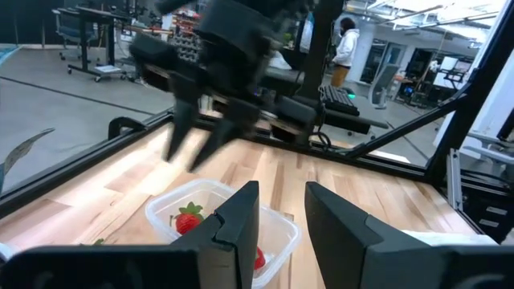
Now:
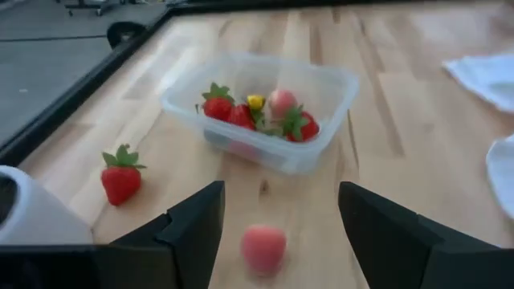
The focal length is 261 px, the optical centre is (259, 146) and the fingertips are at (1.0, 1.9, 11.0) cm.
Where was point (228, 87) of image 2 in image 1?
[201, 206]
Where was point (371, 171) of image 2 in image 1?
out of view
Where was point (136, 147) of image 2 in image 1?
[105, 239]
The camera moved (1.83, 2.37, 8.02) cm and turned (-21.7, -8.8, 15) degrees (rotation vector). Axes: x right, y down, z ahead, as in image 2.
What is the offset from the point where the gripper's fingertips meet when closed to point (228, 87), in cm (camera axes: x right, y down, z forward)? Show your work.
Same point in image 1: (201, 206)
Lens distortion: small
With the camera's turn undone = (201, 206) rotated by (21.7, 8.8, -15) degrees = (247, 114)
Shift in y = 114 − 87 = 27 px
Pixels from centre = 114 − 146 = -32 px
Depth = (focal length × move down − pixels from centre × move ahead) / shift = (261 × 2.37 − (-32) × 8.02) / 27 = (618.57 − (-256.64)) / 27 = 875.21 / 27 = 32.4 cm
Right of the camera ≈ -3.8 cm
Down from the camera ≈ -7.5 cm
From the fingertips = (right, down, depth) − fingertips = (-3.8, -7.5, 32.4) − (1.0, 1.9, 11.0) = (-4.8, -9.4, 21.4) cm
Is that point where the fingertips would close? no
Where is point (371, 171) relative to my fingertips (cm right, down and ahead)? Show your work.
Same point in image 1: out of view, so can't triangulate
Estimated depth ≈ 24.5 cm
Right of the camera = (x − centre x) × depth / focal length = (371 − 259) × 24.5 / 261 = 10.5 cm
Down from the camera = (y − centre y) × depth / focal length = (171 − 146) × 24.5 / 261 = 2.3 cm
From the fingertips = (right, down, depth) − fingertips = (10.5, 2.3, 24.5) − (1.0, 1.9, 11.0) = (9.5, 0.4, 13.5) cm
Is that point where the fingertips would close? no
